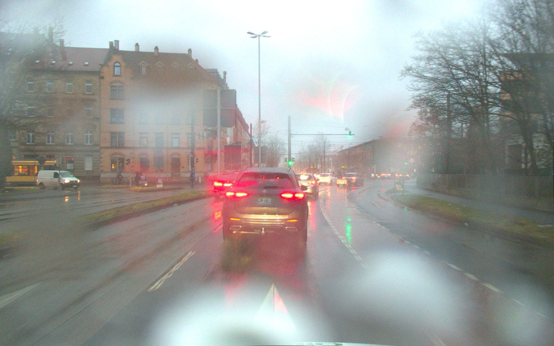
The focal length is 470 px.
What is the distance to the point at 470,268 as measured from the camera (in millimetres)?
7911

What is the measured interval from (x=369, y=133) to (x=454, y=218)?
1475 cm

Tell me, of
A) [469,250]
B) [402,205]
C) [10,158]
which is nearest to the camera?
[469,250]

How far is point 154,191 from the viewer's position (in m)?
44.2

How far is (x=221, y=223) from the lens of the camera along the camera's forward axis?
924cm

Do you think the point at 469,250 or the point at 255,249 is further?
the point at 469,250

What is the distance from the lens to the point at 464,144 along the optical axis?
2900 cm

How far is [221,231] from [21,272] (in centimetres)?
346

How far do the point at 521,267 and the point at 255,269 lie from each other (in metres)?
4.77

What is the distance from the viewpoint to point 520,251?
968 cm

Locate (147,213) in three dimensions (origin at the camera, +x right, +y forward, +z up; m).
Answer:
(-4.94, 17.11, -1.51)

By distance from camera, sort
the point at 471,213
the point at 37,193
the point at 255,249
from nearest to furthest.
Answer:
the point at 255,249 < the point at 471,213 < the point at 37,193

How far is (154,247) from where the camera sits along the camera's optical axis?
31.5 ft

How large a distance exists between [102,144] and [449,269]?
68331mm

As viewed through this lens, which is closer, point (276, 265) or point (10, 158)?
point (276, 265)

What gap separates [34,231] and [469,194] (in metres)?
23.3

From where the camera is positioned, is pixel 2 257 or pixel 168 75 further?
pixel 168 75

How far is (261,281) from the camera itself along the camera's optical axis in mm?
9026

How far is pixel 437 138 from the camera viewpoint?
3000 cm

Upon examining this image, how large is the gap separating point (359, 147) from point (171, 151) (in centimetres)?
4565

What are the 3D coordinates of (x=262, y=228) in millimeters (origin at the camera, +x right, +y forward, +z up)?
(-380, 9188, -1097)

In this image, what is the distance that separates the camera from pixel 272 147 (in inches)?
366

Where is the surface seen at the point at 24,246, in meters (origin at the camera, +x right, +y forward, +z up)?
(-4.96, 8.99, -1.40)
